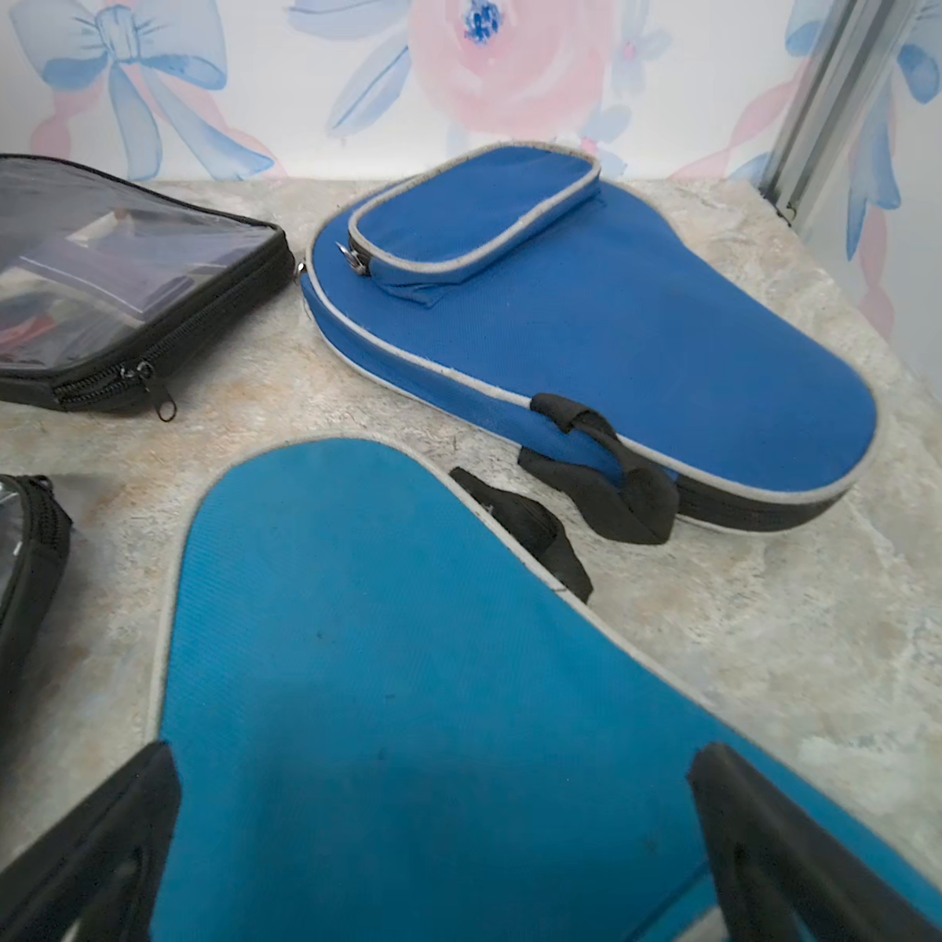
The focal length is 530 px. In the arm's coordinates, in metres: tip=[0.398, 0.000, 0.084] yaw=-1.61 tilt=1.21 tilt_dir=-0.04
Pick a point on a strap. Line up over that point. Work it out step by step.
Strap: pixel (536, 531)
Where the gripper would land: (454, 829)
Error right in the picture ~ 0.029 m
Error up in the picture ~ 0.092 m
Picture right, in the arm's axes = (cos(yaw), sin(yaw)) = (cos(-1.61), sin(-1.61)) = (-0.039, -0.999)
Picture up, in the arm's axes = (-sin(yaw), cos(yaw)) = (0.999, -0.039)
Move = error right * picture right + error up * picture up = 0.029 * (-0.039, -0.999) + 0.092 * (0.999, -0.039) = (0.091, -0.033) m
Target = tip + move = (0.398, 0.000) + (0.091, -0.033) = (0.489, -0.033) m
Distance to move = sqrt(0.091**2 + (-0.033)**2) = 0.097 m
Lined up to begin with (within 0.02 m)? 0.097 >= 0.02, so no
